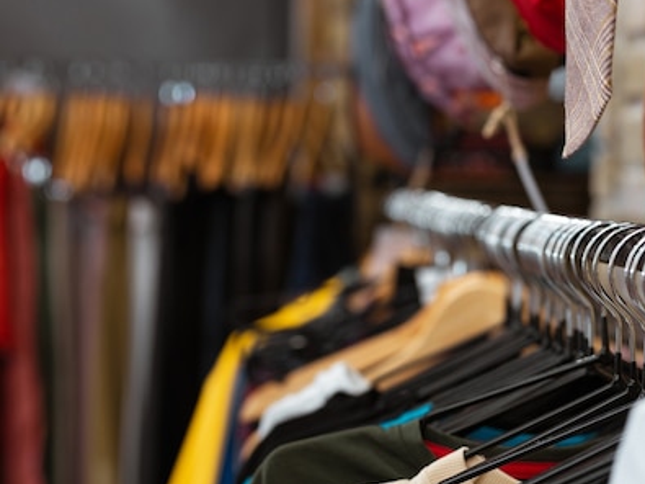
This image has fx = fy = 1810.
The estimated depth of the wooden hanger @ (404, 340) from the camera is 6.4 ft.
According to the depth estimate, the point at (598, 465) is 4.2 ft from the camera.
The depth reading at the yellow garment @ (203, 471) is 7.2 ft.
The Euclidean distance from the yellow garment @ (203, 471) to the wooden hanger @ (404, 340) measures 1.3 ft.
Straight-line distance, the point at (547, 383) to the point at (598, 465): 0.9 ft.
